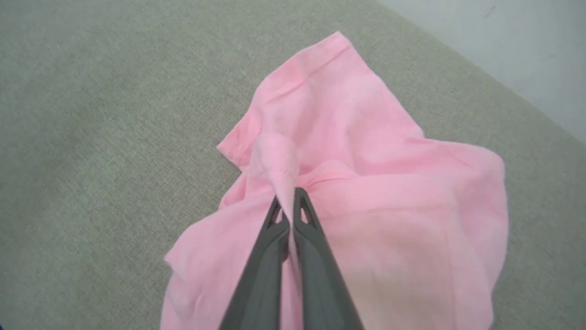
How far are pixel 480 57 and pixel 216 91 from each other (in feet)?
1.376

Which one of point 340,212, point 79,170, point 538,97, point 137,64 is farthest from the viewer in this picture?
point 538,97

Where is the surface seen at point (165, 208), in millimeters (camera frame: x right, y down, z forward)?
(-87, 31, 156)

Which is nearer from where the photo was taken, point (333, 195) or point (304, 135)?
point (333, 195)

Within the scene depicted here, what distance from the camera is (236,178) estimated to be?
16.3cm

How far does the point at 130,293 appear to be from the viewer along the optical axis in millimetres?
143

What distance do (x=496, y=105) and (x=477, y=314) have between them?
0.672 ft

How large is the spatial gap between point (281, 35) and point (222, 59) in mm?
63

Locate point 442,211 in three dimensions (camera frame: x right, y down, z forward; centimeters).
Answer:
(9.3, 2.9, 13.7)

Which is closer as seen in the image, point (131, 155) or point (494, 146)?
point (131, 155)

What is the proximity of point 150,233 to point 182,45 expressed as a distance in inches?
6.32

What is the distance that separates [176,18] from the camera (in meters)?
0.210

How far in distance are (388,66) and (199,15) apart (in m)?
0.190

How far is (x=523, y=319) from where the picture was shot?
5.89 inches

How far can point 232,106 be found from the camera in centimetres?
18.1

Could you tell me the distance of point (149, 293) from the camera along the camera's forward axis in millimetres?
143

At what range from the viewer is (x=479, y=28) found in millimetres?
324

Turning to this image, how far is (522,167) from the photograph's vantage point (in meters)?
0.197

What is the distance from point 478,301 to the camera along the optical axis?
0.132m

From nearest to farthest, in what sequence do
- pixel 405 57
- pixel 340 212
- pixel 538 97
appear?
pixel 340 212
pixel 405 57
pixel 538 97

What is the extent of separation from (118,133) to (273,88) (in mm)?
123

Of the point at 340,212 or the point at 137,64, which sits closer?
the point at 340,212

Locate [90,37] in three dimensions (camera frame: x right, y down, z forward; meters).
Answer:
(-0.184, -0.117, 0.198)
